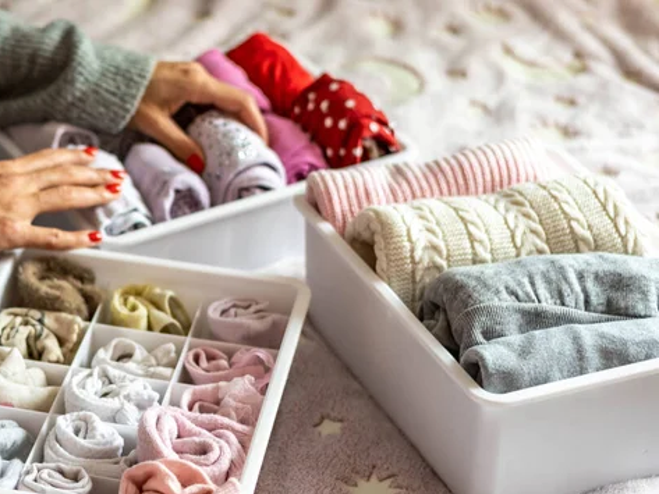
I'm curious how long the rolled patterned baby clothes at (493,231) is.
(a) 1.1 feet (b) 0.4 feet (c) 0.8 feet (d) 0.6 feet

c

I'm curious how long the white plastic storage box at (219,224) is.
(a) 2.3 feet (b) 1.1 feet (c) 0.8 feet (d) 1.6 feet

b

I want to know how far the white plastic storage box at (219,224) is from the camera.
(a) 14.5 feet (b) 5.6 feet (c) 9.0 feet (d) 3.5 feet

b

